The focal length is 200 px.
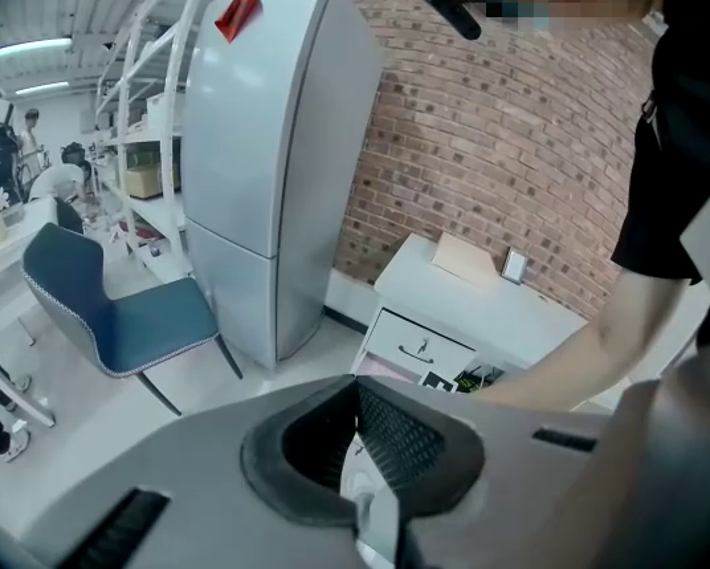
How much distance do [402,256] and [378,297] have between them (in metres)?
0.53

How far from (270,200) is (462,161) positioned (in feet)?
2.60

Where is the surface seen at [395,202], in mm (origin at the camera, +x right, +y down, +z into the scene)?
(196, -397, 914)

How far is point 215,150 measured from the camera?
451 mm

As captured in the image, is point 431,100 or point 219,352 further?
point 219,352

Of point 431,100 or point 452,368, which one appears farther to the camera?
point 431,100

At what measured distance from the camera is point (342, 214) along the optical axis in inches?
36.92

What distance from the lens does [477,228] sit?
2.704 ft

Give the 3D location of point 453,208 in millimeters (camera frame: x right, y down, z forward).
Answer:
(451, -343, 827)

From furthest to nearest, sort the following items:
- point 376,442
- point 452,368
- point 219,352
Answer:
point 219,352 → point 452,368 → point 376,442

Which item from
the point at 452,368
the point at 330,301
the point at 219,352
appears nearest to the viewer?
the point at 452,368

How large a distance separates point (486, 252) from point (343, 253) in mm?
755

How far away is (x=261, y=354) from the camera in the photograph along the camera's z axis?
2.843ft

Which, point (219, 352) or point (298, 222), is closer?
point (298, 222)

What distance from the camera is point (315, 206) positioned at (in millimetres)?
680

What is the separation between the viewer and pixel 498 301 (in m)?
0.61

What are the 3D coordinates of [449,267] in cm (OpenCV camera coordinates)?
(32.9, -5.9, 65.6)

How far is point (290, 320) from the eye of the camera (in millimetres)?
898

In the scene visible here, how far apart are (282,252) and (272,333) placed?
0.36 meters

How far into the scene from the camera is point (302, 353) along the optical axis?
107.7 centimetres

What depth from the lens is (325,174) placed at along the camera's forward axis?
0.64 metres

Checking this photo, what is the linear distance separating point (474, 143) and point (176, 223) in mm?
1291

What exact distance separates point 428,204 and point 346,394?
37.24 inches
